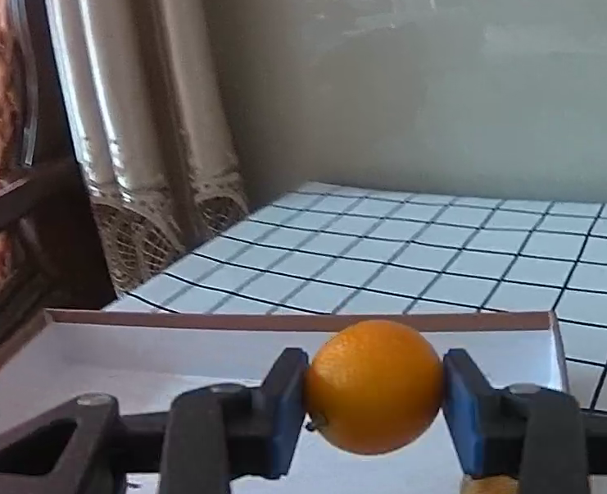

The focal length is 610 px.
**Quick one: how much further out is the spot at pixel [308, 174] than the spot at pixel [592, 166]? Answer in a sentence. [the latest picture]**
The depth of the spot at pixel [308, 174] exceeds that of the spot at pixel [592, 166] by 19.9 cm.

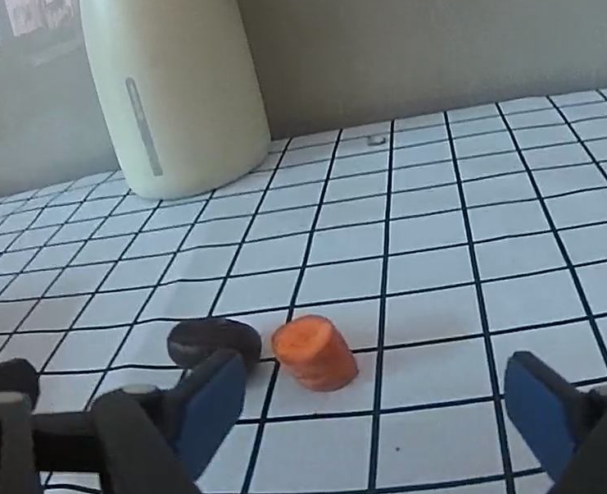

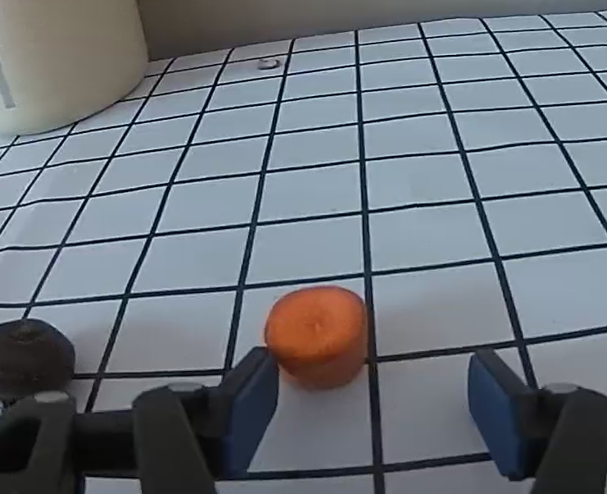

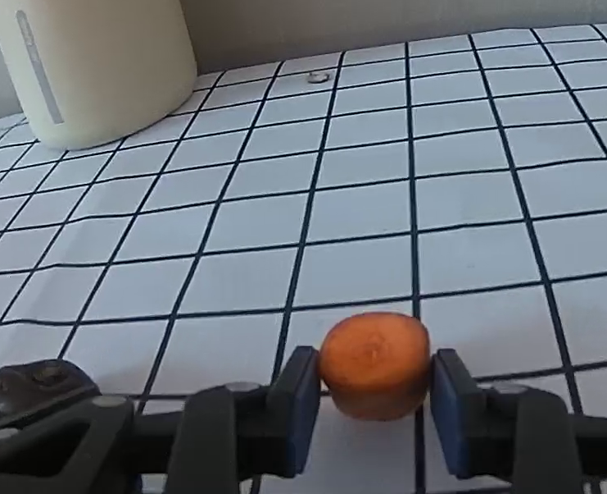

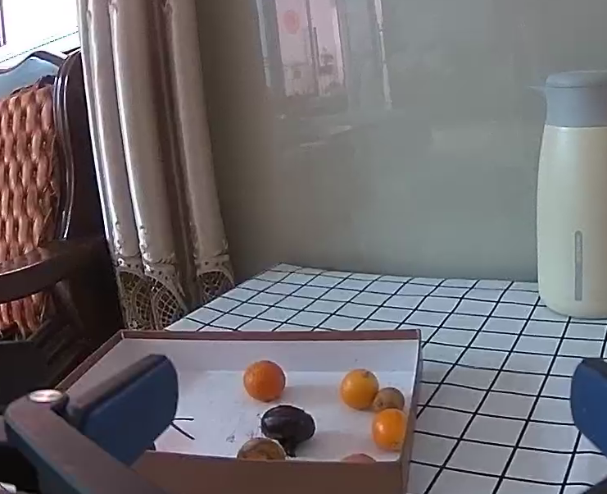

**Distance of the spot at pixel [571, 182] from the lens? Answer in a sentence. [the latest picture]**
The z-distance from the camera to the spot at pixel [571, 182] is 59.3 cm.

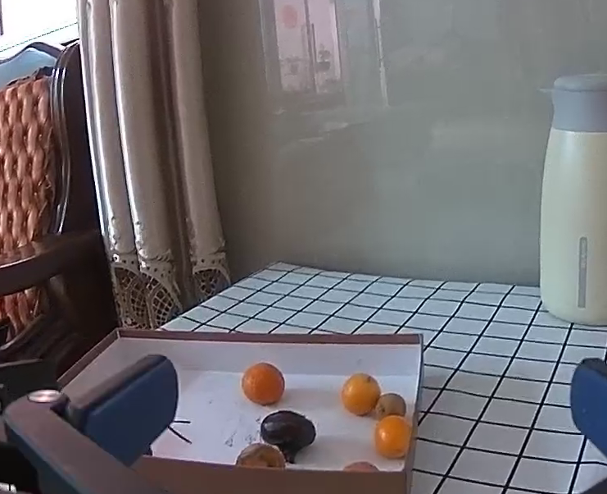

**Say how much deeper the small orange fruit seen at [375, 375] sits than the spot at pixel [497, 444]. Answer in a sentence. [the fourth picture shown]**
The range offset of the small orange fruit seen at [375, 375] beyond the spot at pixel [497, 444] is 3.8 cm.

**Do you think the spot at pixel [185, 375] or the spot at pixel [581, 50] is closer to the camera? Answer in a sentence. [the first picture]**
Weighing the spot at pixel [185, 375] against the spot at pixel [581, 50] for camera distance, the nearer is the spot at pixel [185, 375].

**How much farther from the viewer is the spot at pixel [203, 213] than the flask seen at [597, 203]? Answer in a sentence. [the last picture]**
Subtracting the depth of the flask seen at [597, 203] from that of the spot at pixel [203, 213] gives 36.6 cm.

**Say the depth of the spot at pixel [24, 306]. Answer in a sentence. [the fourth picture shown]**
Measured from the camera, the spot at pixel [24, 306] is 26.2 cm away.

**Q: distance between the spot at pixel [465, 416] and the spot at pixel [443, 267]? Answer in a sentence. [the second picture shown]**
In the real scene, the spot at pixel [465, 416] and the spot at pixel [443, 267] are separated by 10.7 cm, point to point.

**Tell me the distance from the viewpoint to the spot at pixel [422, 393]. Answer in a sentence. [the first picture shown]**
The estimated depth of the spot at pixel [422, 393] from the camera is 12.1 cm.

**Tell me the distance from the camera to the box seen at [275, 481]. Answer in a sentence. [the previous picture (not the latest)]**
The camera is separated from the box seen at [275, 481] by 40.5 cm.

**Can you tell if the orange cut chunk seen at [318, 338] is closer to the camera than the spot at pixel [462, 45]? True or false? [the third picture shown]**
True.

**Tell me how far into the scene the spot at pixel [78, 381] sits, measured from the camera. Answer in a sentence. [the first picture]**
The spot at pixel [78, 381] is at a depth of 38.5 cm.

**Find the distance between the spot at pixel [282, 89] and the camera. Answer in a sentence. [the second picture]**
Looking through the camera, the spot at pixel [282, 89] is about 54.6 cm away.

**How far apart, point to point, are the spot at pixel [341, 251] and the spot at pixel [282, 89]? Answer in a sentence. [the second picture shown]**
The spot at pixel [282, 89] lies at a distance from the spot at pixel [341, 251] of about 24.9 cm.

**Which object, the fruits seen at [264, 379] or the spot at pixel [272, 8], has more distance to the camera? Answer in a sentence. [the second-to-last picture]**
For the fruits seen at [264, 379] versus the spot at pixel [272, 8], the deeper object is the spot at pixel [272, 8].

